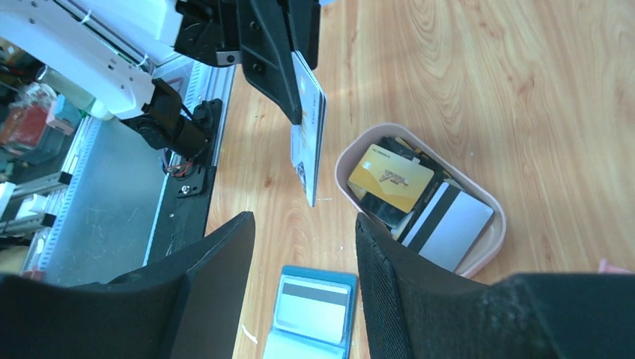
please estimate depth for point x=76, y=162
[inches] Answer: Measured from the camera, point x=76, y=162 is 32.8 inches away.
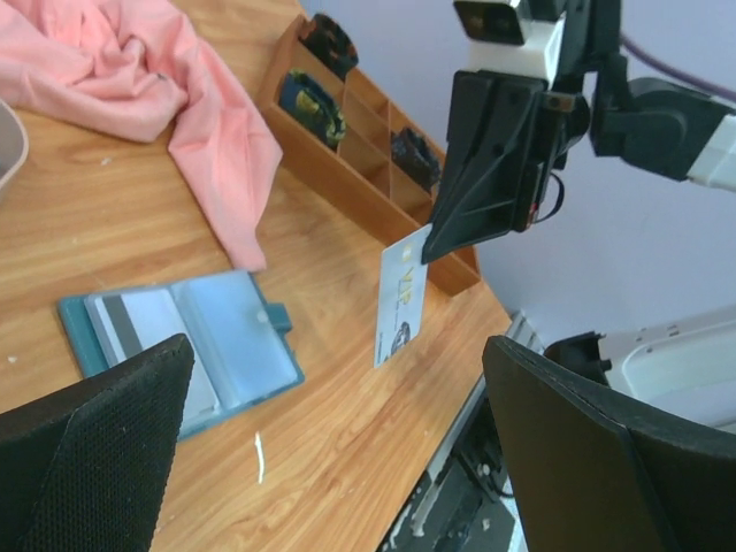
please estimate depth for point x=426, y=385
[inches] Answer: Measured from the camera, point x=426, y=385 is 20.8 inches away.
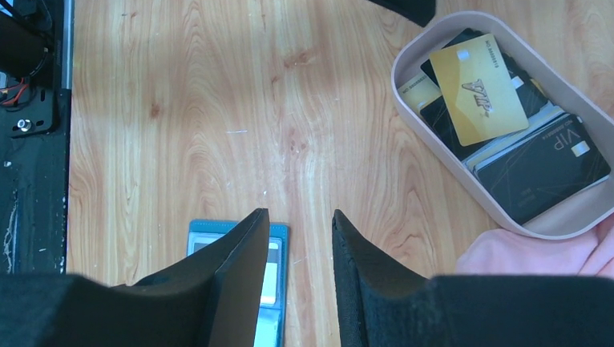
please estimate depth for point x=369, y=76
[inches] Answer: Measured from the camera, point x=369, y=76 is 13.1 inches away.
